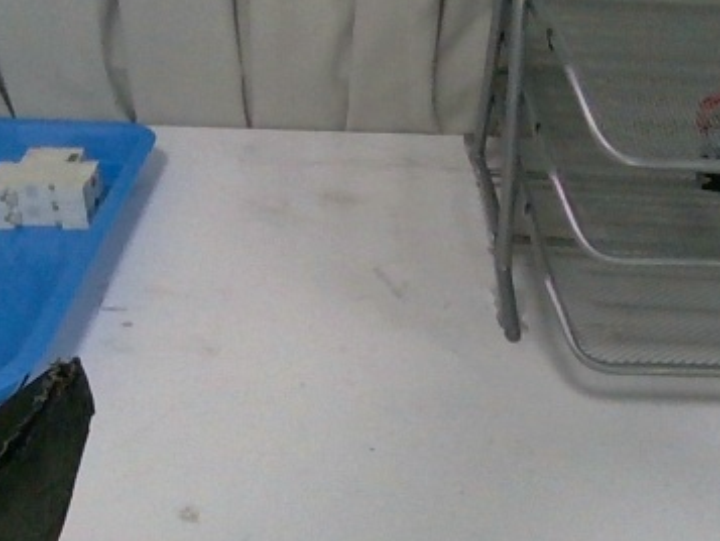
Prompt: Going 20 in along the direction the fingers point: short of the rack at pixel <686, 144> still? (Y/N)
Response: N

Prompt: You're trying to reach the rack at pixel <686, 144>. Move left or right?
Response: Right

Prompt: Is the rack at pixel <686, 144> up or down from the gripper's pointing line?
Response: Down

